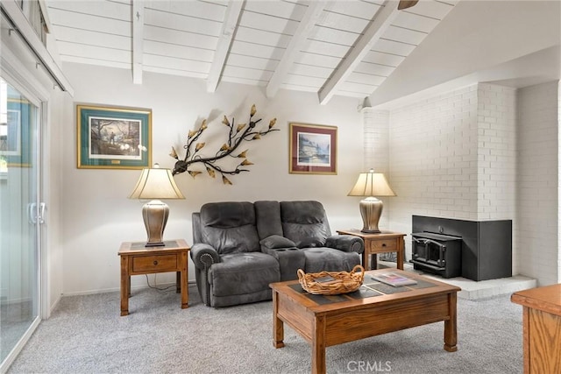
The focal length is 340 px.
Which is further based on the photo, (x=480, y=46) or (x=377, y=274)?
(x=480, y=46)

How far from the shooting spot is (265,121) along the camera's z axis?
4.45 meters

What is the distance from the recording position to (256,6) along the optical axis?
3.30 m

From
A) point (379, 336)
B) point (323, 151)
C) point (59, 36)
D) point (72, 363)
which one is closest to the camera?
point (72, 363)

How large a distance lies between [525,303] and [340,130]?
3.96m

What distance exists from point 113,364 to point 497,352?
99.1 inches

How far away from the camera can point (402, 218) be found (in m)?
4.89

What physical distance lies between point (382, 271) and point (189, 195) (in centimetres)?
236

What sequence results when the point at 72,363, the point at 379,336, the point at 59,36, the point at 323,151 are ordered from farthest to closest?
the point at 323,151 > the point at 59,36 > the point at 379,336 > the point at 72,363

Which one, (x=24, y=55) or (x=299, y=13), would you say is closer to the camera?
(x=24, y=55)

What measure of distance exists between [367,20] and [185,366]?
3.57 m

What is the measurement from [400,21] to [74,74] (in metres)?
3.51

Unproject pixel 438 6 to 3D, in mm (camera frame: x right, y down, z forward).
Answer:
(1680, -1917, 3662)

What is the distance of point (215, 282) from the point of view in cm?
312

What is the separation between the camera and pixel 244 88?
4.34 m

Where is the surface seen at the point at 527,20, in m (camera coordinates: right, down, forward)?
(2.16, -1.46, 3.02)

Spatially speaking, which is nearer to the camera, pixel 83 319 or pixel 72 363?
pixel 72 363

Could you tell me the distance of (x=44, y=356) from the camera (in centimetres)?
227

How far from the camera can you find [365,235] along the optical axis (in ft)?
13.4

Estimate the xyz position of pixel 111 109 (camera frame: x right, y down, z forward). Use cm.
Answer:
(-184, -85, 376)

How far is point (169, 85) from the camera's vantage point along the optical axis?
400cm

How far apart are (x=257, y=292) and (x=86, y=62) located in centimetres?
298

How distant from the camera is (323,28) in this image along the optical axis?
144 inches
